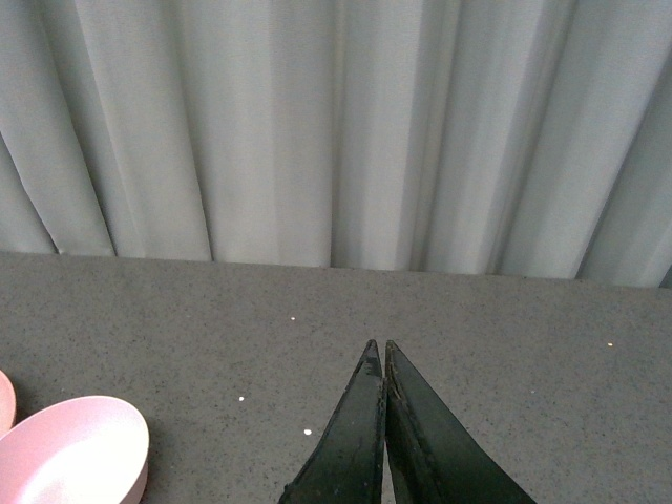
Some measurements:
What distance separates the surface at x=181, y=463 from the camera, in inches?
14 inches.

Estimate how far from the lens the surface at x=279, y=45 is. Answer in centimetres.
44 centimetres.

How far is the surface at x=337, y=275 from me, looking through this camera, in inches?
24 inches.

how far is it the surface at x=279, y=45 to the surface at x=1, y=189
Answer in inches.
17 inches.

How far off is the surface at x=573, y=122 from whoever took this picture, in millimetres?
521 millimetres.

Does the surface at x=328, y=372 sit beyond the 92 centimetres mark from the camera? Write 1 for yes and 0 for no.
0

